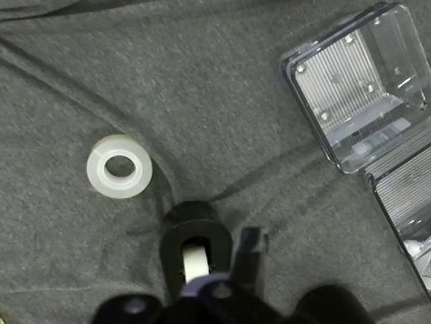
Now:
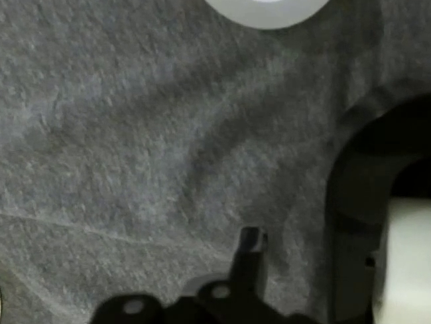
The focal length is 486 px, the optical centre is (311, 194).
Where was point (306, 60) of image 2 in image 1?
[143, 202]
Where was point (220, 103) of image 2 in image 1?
[109, 223]
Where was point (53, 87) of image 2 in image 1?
[31, 231]
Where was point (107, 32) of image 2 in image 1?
[54, 205]
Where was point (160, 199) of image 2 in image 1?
[90, 268]
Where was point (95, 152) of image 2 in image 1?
[54, 254]
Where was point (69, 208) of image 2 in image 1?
[47, 281]
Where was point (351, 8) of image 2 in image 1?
[157, 179]
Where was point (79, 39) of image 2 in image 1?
[42, 210]
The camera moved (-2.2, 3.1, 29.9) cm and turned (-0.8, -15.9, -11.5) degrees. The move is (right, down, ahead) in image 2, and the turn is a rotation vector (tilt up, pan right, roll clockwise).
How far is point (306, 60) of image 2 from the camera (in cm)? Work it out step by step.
Same point in image 1: (143, 202)
Lens distortion: small
With the camera's turn undone = (143, 202) rotated by (0.8, 15.9, 11.5) degrees = (286, 176)
Disparity in y = 176 − 60 = 116 px
Pixels from centre = 176 − 194 = -18 px
Depth = (focal length × move down − pixels from centre × move ahead) ÷ disparity = (486 × 3.1 − (-18) × 29.9) ÷ 116 = (1506.6 − (-538.2)) ÷ 116 = 2044.8 ÷ 116 = 17.6 cm
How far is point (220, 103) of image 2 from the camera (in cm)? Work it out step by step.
Same point in image 1: (109, 223)
Lens distortion: small
With the camera's turn undone = (109, 223) rotated by (0.8, 15.9, 11.5) degrees = (252, 189)
Disparity in y = 189 − 103 = 86 px
Pixels from centre = 189 − 194 = -5 px
Depth = (focal length × move down − pixels from centre × move ahead) ÷ disparity = (486 × 3.1 − (-5) × 29.9) ÷ 86 = (1506.6 − (-149.5)) ÷ 86 = 1656.1 ÷ 86 = 19.3 cm
